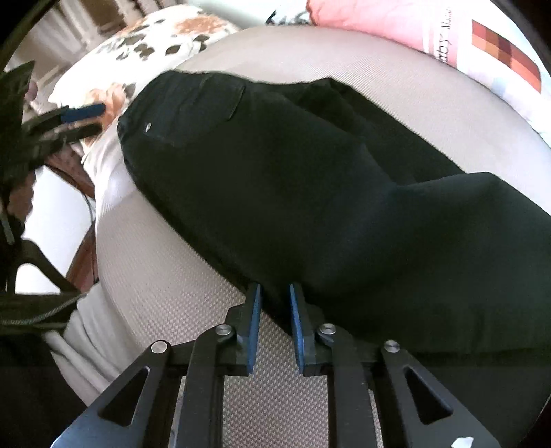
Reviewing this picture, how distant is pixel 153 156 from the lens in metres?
0.197

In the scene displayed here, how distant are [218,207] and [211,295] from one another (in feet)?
0.218

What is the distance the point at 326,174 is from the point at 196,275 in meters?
0.124

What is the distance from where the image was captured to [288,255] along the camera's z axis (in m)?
0.130

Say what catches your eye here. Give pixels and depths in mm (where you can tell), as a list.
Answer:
- metal button (148, 127): 217 mm
- beige mattress (165, 286): 163 mm
- pink-and-white pillow (378, 24)
- floral pillow (155, 38)

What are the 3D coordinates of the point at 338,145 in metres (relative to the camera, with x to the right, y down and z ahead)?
(0.048, -0.066, 0.145)

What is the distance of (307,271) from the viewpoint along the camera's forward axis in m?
0.124

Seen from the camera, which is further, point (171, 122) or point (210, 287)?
point (171, 122)

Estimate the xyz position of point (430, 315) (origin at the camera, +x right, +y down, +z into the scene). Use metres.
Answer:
(0.096, 0.050, 0.098)

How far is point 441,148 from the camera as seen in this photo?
0.154 meters

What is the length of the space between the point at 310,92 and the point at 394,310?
0.699 feet

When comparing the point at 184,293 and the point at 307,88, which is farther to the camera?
the point at 307,88

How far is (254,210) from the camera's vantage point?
0.144m

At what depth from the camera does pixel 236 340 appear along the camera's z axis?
73 millimetres

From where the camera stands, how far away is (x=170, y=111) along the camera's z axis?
0.210 m

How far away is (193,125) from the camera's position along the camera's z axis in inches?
7.49

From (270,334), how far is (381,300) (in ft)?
0.244

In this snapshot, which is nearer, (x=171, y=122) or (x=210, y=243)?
(x=210, y=243)
